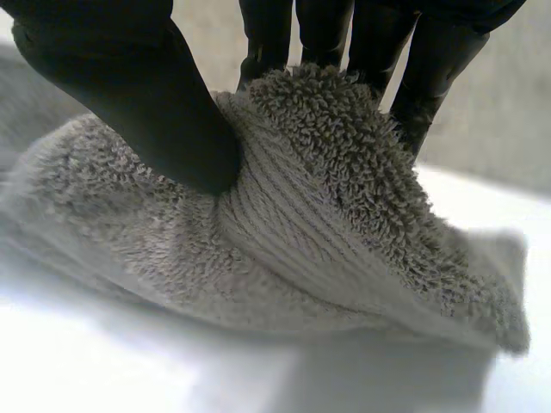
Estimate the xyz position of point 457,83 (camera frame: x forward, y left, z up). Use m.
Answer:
(0.533, -0.293, 0.190)

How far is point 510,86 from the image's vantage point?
1.646 feet

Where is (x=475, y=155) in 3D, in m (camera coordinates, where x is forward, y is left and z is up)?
(0.554, -0.335, 0.080)

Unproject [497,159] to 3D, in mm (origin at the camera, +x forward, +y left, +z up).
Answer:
(542, -362, 71)

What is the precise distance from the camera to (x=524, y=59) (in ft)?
1.59

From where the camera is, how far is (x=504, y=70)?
1.636ft

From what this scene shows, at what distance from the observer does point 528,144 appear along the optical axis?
51.6cm

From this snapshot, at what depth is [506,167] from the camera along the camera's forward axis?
539 mm

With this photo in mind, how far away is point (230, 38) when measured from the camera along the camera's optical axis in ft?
2.29

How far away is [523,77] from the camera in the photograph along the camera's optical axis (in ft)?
1.61

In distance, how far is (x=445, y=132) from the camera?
0.56 metres

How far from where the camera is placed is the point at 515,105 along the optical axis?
0.51 metres
